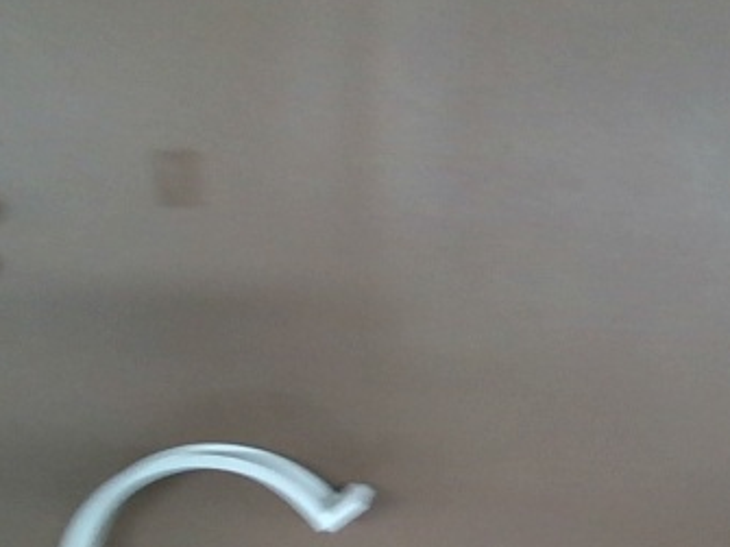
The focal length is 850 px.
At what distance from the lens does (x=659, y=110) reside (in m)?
0.438

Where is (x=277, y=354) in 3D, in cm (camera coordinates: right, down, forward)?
(-4.6, 4.4, 46.1)

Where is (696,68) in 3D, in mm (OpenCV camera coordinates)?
(173, -107, 436)

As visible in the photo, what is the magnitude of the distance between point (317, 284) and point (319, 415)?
7.1 centimetres

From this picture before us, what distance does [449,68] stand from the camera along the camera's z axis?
1.462ft

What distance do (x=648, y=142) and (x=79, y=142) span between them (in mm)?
296

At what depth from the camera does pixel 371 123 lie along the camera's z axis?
0.450 m

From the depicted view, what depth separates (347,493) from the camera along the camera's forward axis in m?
0.454

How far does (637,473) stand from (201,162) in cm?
28.9

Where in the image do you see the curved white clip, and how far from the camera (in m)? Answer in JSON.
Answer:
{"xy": [160, 467], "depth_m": 0.459}

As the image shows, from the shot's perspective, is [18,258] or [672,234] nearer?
[672,234]

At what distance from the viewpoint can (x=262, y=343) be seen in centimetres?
46.1

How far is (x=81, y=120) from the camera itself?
1.517ft

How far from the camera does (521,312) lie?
0.449 m

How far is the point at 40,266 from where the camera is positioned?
468mm

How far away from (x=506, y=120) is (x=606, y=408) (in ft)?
0.536
